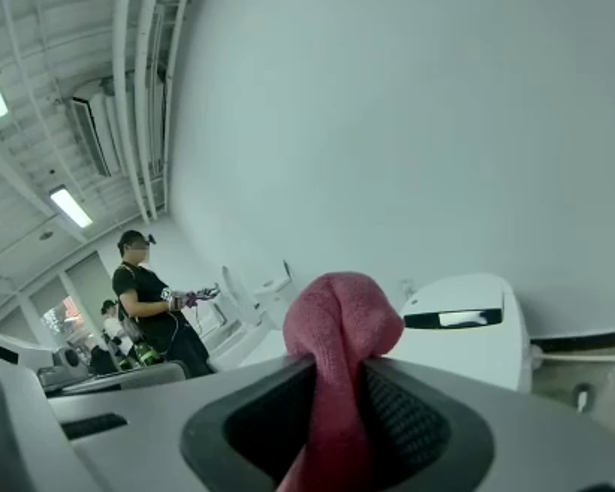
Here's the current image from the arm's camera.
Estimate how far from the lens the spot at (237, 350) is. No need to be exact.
roughly 158 cm
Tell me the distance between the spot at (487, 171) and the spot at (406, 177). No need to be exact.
roughly 27 cm
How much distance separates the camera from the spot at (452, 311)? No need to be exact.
roughly 52 cm
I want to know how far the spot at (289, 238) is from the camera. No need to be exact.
roughly 147 cm
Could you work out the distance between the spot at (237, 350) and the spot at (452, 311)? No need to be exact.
roughly 153 cm
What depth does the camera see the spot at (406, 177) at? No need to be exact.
roughly 73 cm
